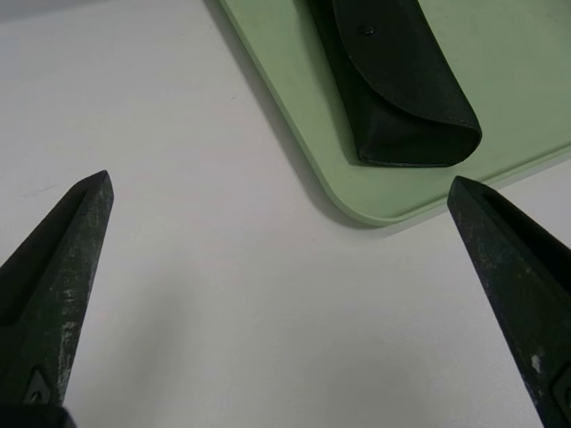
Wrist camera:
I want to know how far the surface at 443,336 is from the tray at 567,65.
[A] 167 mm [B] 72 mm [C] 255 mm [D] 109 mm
C
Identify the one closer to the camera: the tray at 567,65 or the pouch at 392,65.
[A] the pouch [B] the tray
A
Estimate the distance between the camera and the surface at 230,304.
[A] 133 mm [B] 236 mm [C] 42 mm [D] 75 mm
B
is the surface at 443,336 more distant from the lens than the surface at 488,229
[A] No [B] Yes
B
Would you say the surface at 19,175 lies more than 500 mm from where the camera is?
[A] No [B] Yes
A
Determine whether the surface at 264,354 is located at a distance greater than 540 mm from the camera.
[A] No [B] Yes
A
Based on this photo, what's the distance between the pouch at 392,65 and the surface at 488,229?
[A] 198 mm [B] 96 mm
A
